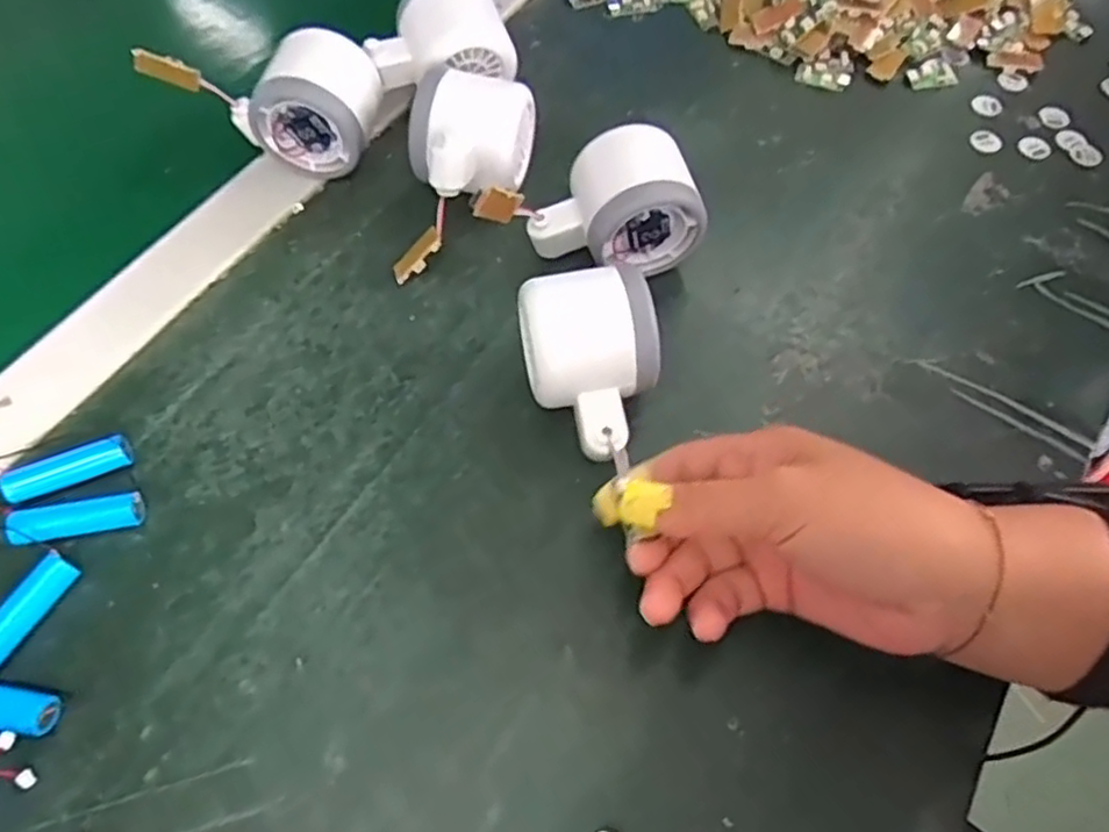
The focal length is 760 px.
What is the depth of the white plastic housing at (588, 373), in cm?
33.9
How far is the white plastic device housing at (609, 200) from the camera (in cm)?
39.3
